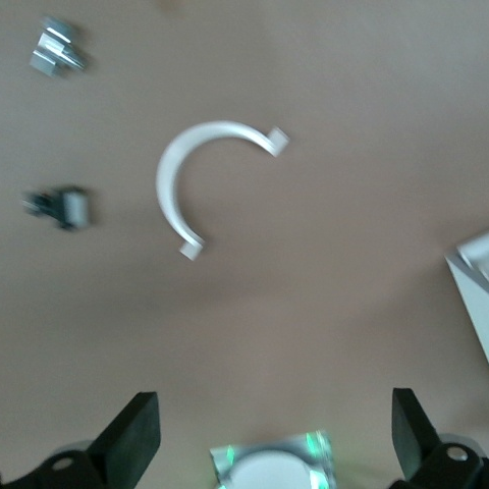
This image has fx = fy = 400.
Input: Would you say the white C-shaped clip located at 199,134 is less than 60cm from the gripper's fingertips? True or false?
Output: True
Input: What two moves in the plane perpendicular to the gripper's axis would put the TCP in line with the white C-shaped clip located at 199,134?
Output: Left: 11.4cm, up: 17.1cm
